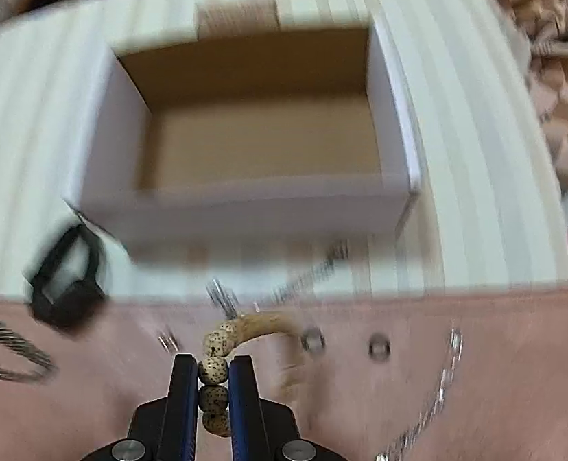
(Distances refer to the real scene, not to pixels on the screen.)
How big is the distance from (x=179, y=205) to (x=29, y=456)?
0.675ft

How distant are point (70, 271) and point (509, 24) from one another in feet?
1.717

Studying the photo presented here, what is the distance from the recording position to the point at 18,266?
0.917 ft

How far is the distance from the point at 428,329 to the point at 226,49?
0.221m

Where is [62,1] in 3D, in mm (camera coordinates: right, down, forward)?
(-712, -807, 1144)

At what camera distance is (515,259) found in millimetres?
250

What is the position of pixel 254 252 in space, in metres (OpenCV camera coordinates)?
(-0.019, 0.014, 0.267)

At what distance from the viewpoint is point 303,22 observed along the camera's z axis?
0.817 ft

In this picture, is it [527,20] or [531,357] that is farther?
[527,20]

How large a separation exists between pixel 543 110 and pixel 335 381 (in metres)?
0.622

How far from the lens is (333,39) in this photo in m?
0.261

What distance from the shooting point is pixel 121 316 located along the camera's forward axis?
258 millimetres

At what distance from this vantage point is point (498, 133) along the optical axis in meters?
0.286

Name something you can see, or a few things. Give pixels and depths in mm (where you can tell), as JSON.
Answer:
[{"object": "sparkly silver bracelet", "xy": [428, 411]}, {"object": "pink mat", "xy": [9, 453], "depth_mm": 223}, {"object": "open white cardboard box", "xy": [256, 206], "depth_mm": 223}, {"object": "wooden bead bracelet", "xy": [250, 333]}, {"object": "thin silver necklace", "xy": [336, 253]}]

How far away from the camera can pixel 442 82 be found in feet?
1.006

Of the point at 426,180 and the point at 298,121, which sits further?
the point at 298,121

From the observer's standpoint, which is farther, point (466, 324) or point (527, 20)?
point (527, 20)

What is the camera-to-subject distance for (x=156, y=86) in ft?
0.961
